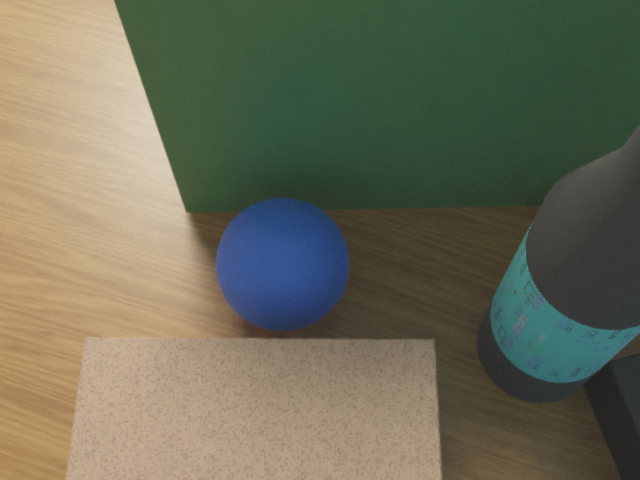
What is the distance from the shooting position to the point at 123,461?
1.111 ft

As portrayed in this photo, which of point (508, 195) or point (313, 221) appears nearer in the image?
point (313, 221)

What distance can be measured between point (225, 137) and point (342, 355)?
0.388 feet

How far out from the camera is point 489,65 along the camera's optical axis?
0.343 metres

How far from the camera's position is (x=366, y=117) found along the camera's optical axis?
1.238 ft

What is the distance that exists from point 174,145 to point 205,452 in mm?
147

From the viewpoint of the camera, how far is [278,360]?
0.357m

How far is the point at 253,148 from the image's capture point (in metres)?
0.400

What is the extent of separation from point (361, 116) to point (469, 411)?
0.158 m

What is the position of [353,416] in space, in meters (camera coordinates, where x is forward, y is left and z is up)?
(0.346, -0.014, -0.075)

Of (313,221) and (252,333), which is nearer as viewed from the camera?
(313,221)

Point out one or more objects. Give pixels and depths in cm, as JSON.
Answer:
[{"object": "ball", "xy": [282, 264], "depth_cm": 37.8}]

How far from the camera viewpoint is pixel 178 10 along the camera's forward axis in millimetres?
309

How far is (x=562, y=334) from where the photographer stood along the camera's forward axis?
326mm

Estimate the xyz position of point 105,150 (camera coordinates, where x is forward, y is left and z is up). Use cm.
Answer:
(47.9, 12.5, 5.2)

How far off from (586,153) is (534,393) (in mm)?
122

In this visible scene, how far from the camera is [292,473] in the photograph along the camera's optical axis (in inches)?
13.24
